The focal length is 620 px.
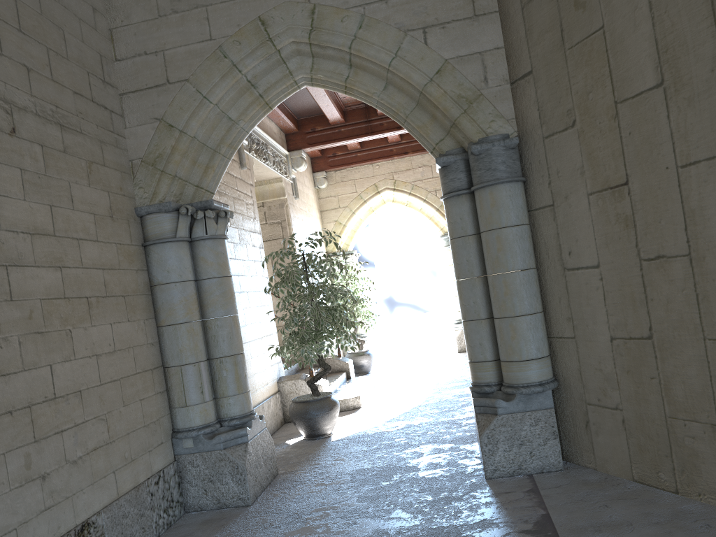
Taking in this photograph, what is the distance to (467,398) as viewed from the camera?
5.52 m

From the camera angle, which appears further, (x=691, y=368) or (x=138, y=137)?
(x=138, y=137)

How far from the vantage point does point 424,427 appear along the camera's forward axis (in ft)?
15.2

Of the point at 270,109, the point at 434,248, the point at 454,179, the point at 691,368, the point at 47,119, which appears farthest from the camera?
the point at 434,248

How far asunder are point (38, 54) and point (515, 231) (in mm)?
2407

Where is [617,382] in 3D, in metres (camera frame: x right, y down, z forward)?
(1.21, 0.40, 2.90)

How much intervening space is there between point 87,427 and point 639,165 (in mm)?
2622

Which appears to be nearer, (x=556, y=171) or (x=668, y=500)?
(x=668, y=500)

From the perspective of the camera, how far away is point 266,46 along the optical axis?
3.37 metres

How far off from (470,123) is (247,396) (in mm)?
1997

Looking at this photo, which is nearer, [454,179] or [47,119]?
[47,119]

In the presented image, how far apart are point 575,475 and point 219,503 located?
1909mm

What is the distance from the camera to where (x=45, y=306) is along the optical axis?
2.57m

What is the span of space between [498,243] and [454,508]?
134 cm

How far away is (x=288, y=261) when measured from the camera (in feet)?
23.8

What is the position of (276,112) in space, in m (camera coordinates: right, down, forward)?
(-0.89, -2.01, 6.73)

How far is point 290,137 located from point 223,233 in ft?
14.0

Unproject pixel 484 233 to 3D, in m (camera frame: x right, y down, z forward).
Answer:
(0.67, -0.34, 3.28)

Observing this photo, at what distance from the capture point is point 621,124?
2.65 metres

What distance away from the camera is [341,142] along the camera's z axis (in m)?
7.60

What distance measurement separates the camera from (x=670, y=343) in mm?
2575

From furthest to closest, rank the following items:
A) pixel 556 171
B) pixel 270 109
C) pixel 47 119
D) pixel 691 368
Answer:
pixel 270 109 > pixel 556 171 > pixel 47 119 > pixel 691 368

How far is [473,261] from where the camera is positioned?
11.1ft
